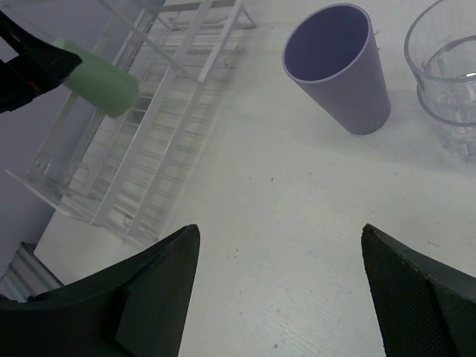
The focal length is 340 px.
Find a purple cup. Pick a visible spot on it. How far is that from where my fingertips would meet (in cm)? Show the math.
Where the fingertips would meet: at (278, 222), depth: about 14.9 cm
Purple cup: at (331, 58), depth: about 36.4 cm
Forward = object depth - fingertip depth = 36.4 - 14.9 = 21.5 cm
Right of the fingertips: about 5.5 cm
Down from the fingertips: about -15.1 cm
Distance = sqrt(forward^2 + right^2 + down^2) = sqrt(21.5^2 + 5.5^2 + (-15.1)^2) = 26.8 cm
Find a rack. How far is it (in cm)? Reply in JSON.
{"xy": [134, 154], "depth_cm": 44.3}
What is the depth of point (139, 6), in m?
0.69
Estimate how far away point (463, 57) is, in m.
0.27
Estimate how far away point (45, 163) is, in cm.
54.7
